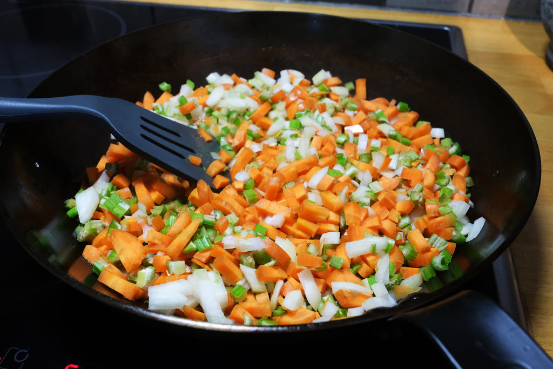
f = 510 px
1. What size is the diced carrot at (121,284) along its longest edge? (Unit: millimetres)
About 22 millimetres.
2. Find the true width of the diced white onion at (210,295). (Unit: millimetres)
14 millimetres wide.
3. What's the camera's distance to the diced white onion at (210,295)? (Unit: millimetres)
That's 232 millimetres.
